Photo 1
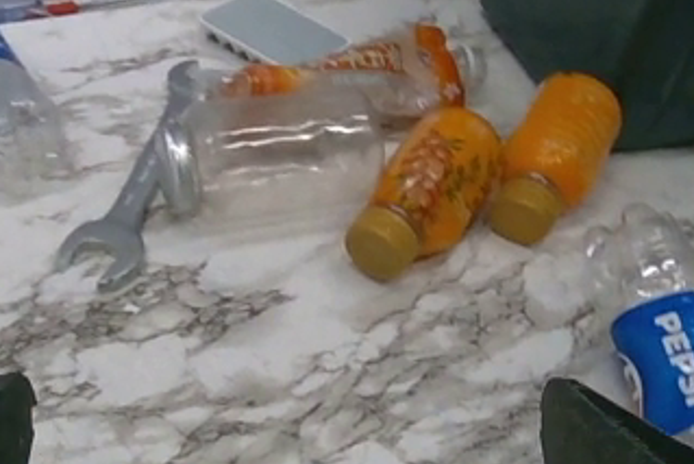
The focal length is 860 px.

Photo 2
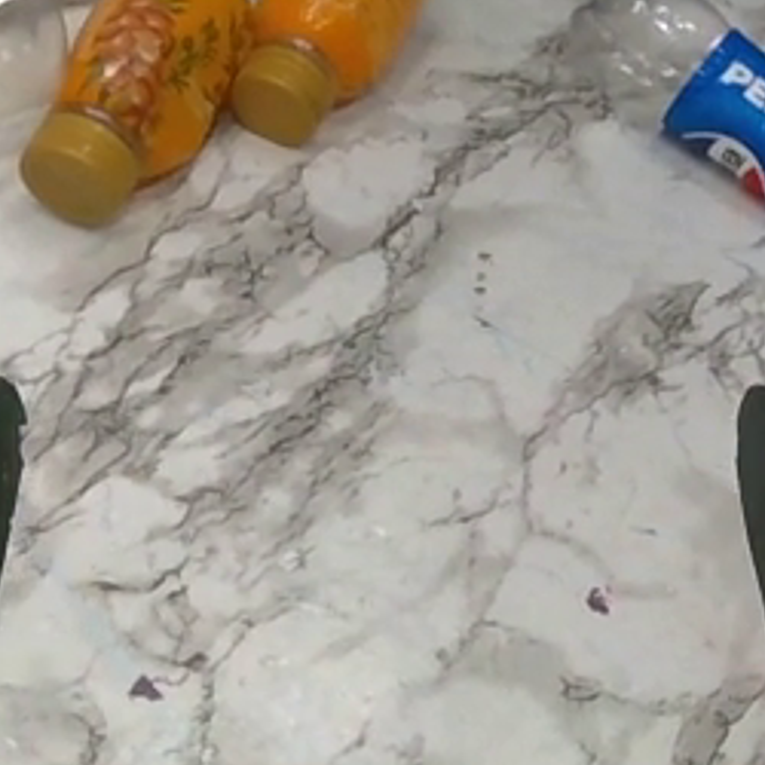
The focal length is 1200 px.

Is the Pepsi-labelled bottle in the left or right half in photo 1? Left
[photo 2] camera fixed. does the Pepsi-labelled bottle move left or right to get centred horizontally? Left
